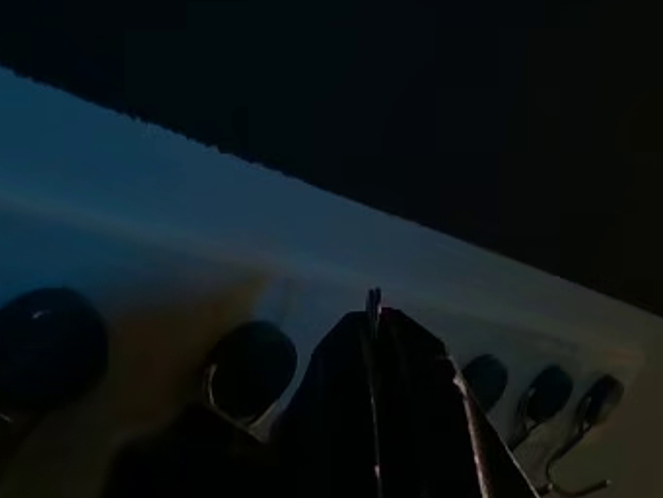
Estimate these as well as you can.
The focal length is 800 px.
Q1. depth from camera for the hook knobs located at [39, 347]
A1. 11.1 cm.

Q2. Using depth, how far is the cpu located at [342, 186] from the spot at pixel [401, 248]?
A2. Cpu not found.

